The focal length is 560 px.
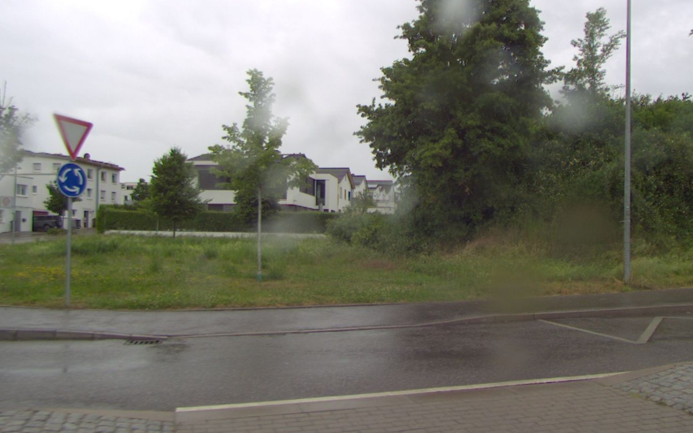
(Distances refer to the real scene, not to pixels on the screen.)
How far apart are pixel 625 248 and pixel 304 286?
10.4 m

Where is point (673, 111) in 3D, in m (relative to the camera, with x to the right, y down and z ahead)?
(12.64, -3.89, 21.21)

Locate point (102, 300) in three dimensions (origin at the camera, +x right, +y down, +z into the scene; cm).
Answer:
(-449, 149, 1037)

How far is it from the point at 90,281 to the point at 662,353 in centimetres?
1163

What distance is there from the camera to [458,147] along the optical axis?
776 inches

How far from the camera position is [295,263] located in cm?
1878

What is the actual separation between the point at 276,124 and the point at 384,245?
375 inches

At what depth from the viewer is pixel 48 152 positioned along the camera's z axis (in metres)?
70.2

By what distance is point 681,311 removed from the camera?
35.3 ft

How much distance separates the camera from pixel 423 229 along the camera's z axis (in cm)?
2064

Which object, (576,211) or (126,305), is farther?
(576,211)

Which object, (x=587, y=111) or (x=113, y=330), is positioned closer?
(x=113, y=330)

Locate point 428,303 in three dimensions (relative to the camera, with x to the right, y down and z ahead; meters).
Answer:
(1.70, 1.72, 11.42)

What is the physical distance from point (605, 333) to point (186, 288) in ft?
28.1

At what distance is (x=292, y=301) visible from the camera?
36.8 ft

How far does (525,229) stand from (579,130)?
5395 millimetres

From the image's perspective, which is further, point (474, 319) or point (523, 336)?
point (474, 319)

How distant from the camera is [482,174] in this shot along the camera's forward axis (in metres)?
19.3

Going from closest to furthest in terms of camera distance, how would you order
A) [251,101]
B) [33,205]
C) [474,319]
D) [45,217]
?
[474,319] → [251,101] → [45,217] → [33,205]

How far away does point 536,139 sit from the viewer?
22802 millimetres

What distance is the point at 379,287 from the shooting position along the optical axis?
41.9 feet

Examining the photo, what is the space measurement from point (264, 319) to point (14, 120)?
40.3 feet

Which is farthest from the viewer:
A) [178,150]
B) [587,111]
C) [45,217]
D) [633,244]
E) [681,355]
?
[45,217]
